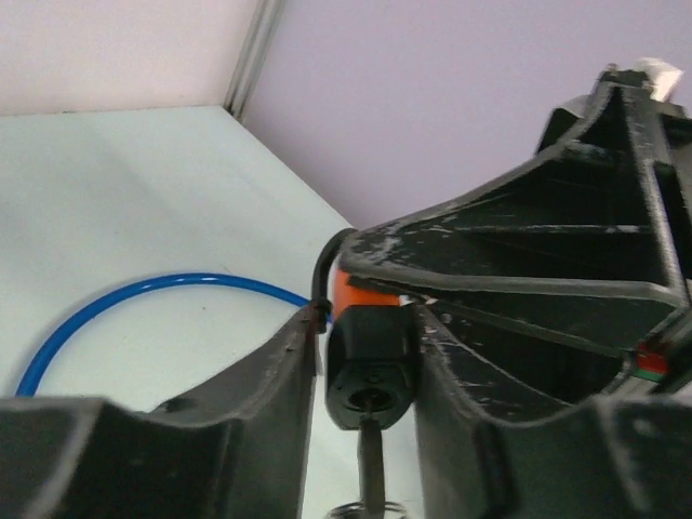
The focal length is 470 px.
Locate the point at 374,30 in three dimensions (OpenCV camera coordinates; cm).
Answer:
(4.2, -33.4, 67.6)

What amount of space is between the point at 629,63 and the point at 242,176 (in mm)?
519

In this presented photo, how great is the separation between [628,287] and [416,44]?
0.62m

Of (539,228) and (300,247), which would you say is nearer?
(539,228)

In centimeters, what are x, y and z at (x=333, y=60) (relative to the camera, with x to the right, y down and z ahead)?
(-1.9, -31.2, 72.8)

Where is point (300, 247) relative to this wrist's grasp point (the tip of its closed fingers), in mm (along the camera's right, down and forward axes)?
(-66, -36, 484)

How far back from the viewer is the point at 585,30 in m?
0.53

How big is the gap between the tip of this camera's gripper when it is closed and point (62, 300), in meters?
0.38

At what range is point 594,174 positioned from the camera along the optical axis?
14.1 cm

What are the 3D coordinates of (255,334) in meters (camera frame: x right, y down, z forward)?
(-0.095, 0.080, 0.497)

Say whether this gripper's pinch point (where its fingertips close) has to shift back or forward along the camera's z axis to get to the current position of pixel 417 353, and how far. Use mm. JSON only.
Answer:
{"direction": "back", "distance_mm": 33}

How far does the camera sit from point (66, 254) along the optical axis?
0.46 m

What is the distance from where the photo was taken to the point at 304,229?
66.8 centimetres

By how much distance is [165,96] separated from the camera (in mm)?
730

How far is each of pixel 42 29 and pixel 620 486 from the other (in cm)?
67.9

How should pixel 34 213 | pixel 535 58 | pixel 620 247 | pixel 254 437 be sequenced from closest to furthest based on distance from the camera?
pixel 254 437 → pixel 620 247 → pixel 34 213 → pixel 535 58

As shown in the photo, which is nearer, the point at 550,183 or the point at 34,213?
the point at 550,183

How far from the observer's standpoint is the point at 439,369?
0.304 feet

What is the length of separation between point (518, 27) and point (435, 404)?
60.6 centimetres

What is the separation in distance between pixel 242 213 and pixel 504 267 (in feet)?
1.79

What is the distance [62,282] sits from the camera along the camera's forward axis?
44.1 cm

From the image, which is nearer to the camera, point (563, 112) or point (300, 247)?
point (563, 112)

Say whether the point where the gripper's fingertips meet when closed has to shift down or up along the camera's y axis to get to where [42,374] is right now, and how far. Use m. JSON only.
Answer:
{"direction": "down", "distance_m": 0.071}

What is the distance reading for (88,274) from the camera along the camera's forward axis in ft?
1.51

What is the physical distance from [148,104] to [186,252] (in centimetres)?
30.9

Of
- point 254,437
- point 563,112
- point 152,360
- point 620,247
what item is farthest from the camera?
point 152,360

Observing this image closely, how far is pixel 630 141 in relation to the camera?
136 millimetres
